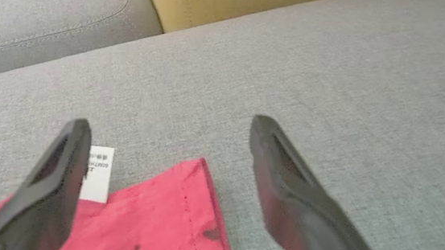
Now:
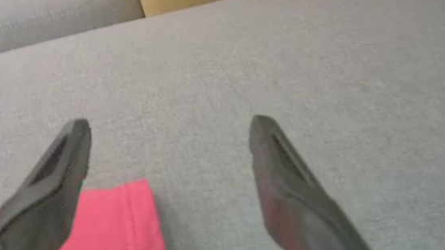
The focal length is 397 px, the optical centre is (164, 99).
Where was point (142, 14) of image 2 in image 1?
[161, 30]
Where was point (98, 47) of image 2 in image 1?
[135, 59]
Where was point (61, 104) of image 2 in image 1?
[108, 119]
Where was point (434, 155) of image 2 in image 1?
out of view
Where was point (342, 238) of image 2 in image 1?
on the gripper
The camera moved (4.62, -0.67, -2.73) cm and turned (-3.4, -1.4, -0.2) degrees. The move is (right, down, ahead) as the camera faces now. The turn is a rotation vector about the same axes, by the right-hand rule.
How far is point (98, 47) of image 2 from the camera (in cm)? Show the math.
Same point in image 1: (135, 59)
Lens distortion: small
With the camera's turn undone = (135, 59) rotated by (3.4, 1.4, 0.2) degrees = (145, 35)
Shift in x = 145 − 98 = 47 px
Pixels from centre = 145 − 164 = -19 px
Depth = (focal length × move right − pixels from centre × move ahead) / shift = (397 × 4.62 − (-19) × (-2.73)) / 47 = (1834.14 − 51.87) / 47 = 1782.27 / 47 = 37.9 cm
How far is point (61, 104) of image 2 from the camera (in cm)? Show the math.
Same point in image 1: (108, 119)
Lens distortion: small
With the camera's turn undone = (108, 119) rotated by (3.4, 1.4, 0.2) degrees = (118, 95)
Shift in x = 118 − 61 = 57 px
Pixels from centre = 118 − 164 = -46 px
Depth = (focal length × move right − pixels from centre × move ahead) / shift = (397 × 4.62 − (-46) × (-2.73)) / 57 = (1834.14 − 125.58) / 57 = 1708.56 / 57 = 30.0 cm
